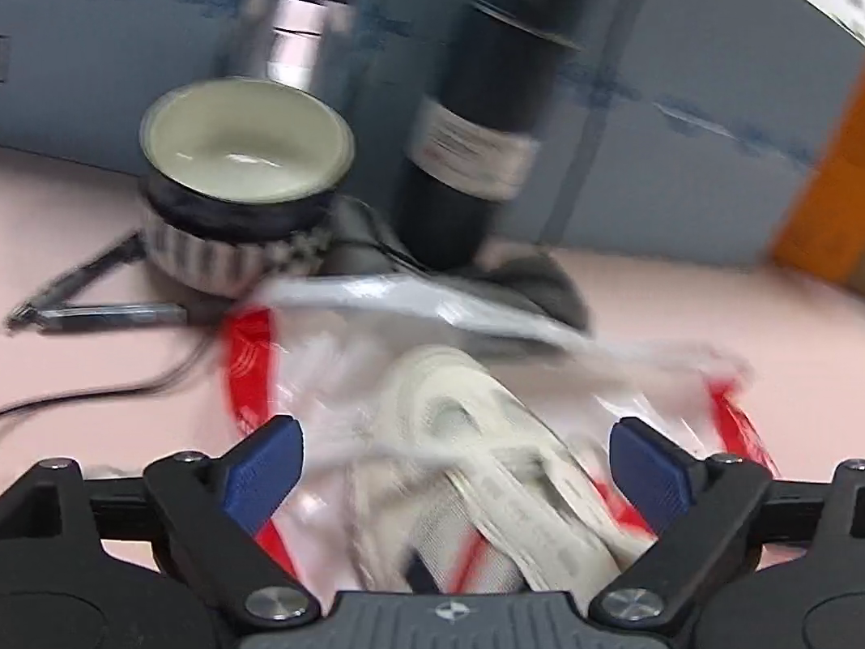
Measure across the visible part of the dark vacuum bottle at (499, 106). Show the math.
Real span ≈ 5.9 cm
Endpoints: (437, 82), (538, 121)
Span in the image = √((538 − 437)² + (121 − 82)²) = 108 px
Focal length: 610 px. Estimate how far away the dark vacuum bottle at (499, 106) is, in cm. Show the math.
Distance from the camera = focal length × real span / span in the image = 610 × 5.9 / 108 = 33.3 cm
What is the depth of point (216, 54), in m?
0.344
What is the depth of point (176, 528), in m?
0.071
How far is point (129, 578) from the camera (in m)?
0.057
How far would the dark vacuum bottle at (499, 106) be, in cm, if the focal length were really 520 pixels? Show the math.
Distance from the camera = focal length × real span / span in the image = 520 × 5.9 / 108 = 28.4 cm
